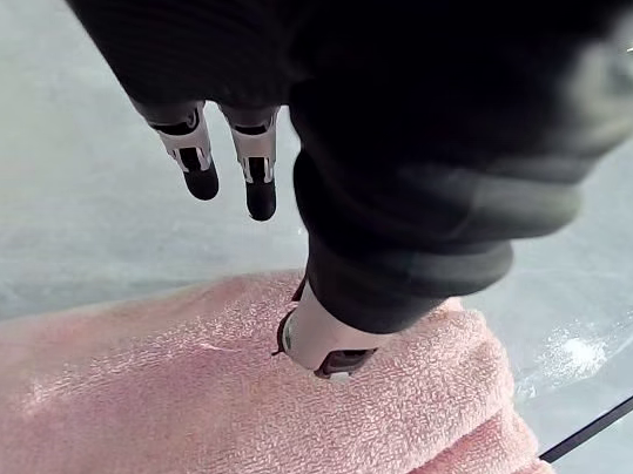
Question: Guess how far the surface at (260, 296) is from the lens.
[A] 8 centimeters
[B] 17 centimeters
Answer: B

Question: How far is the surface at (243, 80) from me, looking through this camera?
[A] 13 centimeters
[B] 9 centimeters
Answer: B

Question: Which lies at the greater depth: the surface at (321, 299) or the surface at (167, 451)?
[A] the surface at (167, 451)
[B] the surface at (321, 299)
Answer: A

